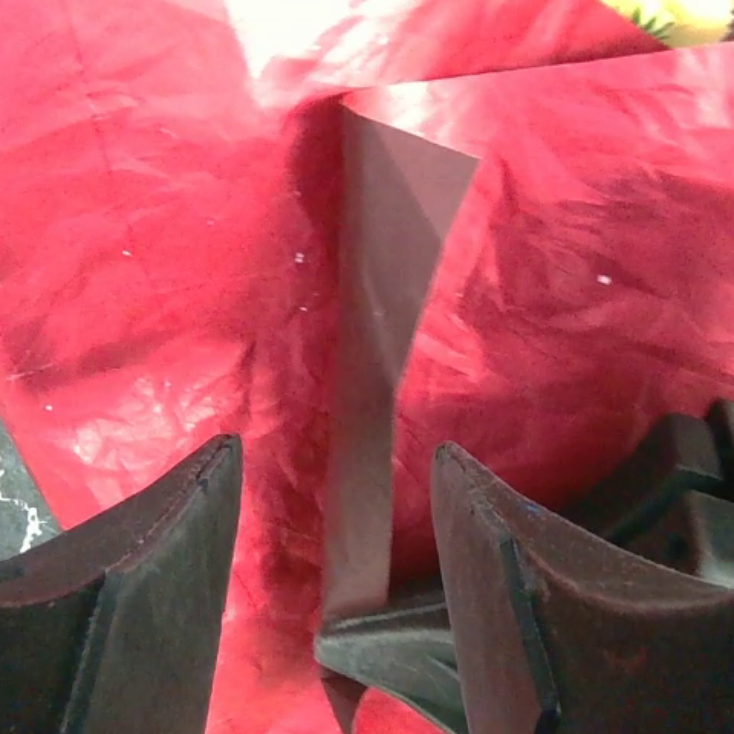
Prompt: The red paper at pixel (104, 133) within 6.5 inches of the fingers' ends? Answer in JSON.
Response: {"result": true}

